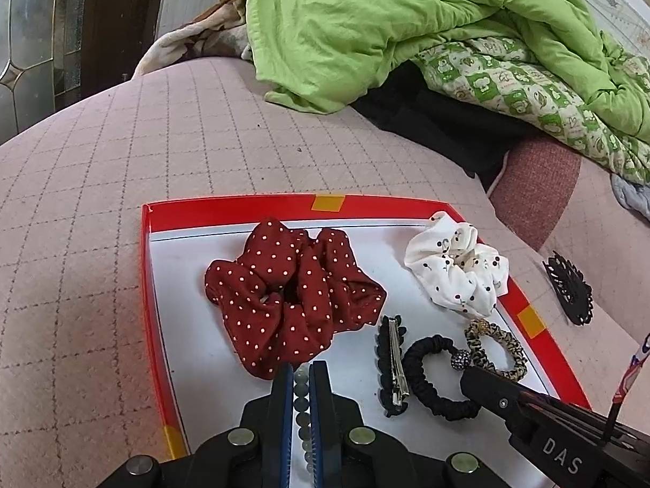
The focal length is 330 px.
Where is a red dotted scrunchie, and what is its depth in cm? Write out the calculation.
Position in the image: (293, 289)
Edges: (256, 226), (325, 348)
Apparent size = sqrt((325 - 256)^2 + (348 - 226)^2) = 140 px
Actual size ≈ 6.9 cm
Distance = focal length * actual size / apparent size = 330 * 6.9 / 140 = 16.3 cm
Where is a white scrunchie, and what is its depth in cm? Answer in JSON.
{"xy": [462, 275], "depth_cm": 21.3}
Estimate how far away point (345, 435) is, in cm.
8.0
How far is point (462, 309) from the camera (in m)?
0.221
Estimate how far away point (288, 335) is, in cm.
14.1
